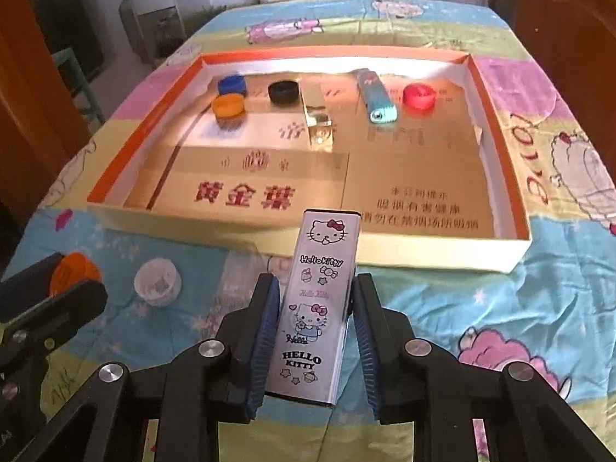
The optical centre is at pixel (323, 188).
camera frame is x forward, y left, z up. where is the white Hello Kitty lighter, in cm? (11.1, 0.3, -5.0)
